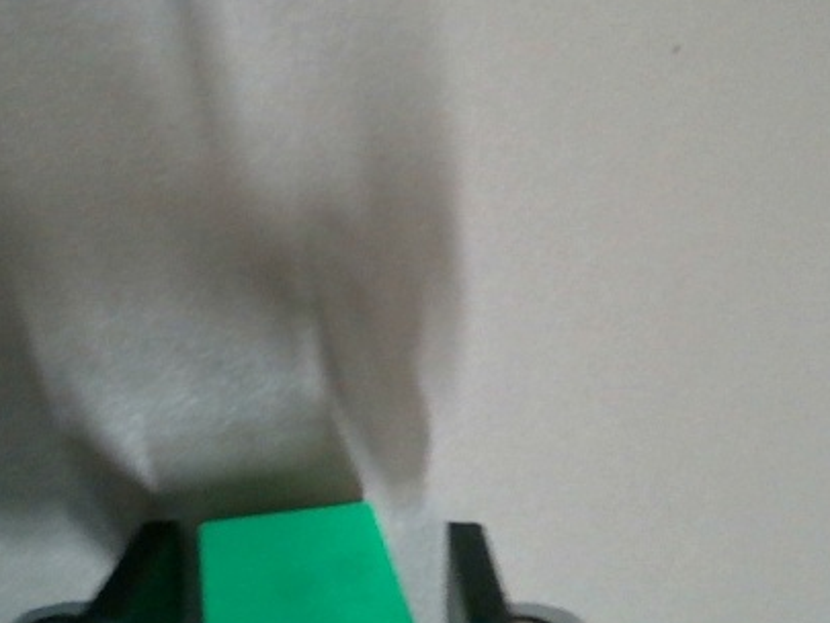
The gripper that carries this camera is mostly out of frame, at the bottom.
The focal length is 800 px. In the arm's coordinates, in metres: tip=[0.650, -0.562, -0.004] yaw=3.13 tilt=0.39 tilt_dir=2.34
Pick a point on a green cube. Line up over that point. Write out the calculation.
Green cube: at (304, 607)
Going straight down, the gripper lands at: (313, 598)
Error right in the image ≈ -0.006 m
Error up in the image ≈ 0.022 m
Image right, in the arm's axes = (cos(yaw), sin(yaw)) = (cos(3.13), sin(3.13)) = (-1.000, 0.012)
Image up, in the arm's axes = (-sin(yaw), cos(yaw)) = (-0.012, -1.000)
Move = error right · image right + error up · image up = -0.006 · (-1.000, 0.012) + 0.022 · (-0.012, -1.000) = (0.006, -0.022) m
Goal = tip + move = (0.650, -0.562) + (0.006, -0.022) = (0.656, -0.584) m
Distance to move = √(0.006² + (-0.022)²) = 0.023 m
Lined up already (within 0.02 m)? 0.023 ≥ 0.02, so no
